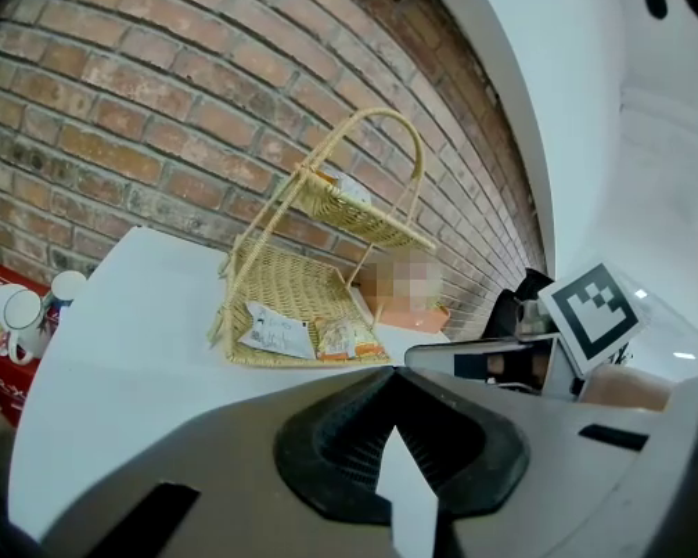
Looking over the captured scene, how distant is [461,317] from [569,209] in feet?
2.967

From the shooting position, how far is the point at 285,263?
0.412 m

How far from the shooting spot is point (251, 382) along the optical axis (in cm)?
22.2

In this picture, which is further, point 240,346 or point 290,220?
point 290,220

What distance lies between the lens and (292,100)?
0.964ft

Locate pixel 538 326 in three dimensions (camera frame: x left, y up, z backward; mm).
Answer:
(-138, -38, -116)

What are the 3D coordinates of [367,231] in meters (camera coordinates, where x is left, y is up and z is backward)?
(-0.019, 0.049, -0.213)

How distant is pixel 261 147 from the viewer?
0.324 meters

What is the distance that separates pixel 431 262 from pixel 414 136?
489mm

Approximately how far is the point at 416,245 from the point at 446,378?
0.176 metres

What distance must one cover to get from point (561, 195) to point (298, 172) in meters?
1.082

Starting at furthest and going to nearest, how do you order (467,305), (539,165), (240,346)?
1. (467,305)
2. (539,165)
3. (240,346)

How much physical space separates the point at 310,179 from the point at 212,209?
26.7 centimetres

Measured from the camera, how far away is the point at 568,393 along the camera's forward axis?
7.9cm

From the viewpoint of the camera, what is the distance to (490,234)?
75.5 centimetres

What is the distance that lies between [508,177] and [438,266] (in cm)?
45.8

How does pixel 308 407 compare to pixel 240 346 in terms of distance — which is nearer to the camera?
pixel 308 407

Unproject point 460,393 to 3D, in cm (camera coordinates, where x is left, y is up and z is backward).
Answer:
(-4.3, -4.8, -7.1)

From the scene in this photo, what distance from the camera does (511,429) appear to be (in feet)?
0.143

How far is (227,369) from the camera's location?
0.220 meters

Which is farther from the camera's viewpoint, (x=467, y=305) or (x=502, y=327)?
(x=467, y=305)

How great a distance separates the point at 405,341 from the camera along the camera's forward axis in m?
0.477

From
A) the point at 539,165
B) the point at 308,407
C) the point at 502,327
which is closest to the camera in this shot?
the point at 308,407
